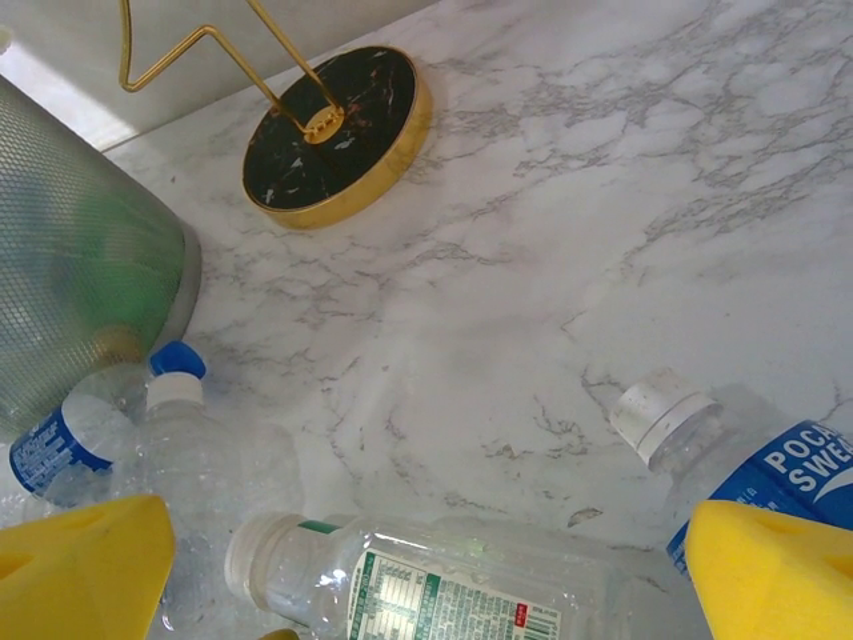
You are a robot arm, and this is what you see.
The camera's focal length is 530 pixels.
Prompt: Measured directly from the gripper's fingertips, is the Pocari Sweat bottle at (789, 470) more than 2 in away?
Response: Yes.

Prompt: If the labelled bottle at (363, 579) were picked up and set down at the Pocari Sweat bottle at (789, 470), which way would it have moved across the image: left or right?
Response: right

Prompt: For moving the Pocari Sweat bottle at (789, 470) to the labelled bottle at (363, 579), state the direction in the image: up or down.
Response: down

